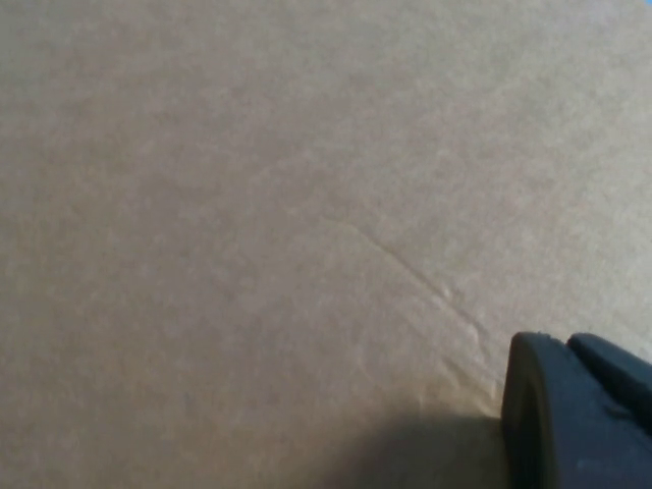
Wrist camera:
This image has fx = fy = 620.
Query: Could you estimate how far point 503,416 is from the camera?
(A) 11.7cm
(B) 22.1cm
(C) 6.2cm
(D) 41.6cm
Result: A
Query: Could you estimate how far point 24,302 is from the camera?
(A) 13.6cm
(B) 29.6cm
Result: A
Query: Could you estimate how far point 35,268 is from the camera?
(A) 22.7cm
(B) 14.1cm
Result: B
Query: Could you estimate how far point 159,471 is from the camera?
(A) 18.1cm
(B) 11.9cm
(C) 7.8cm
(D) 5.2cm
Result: B
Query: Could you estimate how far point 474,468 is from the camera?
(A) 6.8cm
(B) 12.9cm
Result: B
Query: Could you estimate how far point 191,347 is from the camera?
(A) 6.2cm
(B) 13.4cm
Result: B
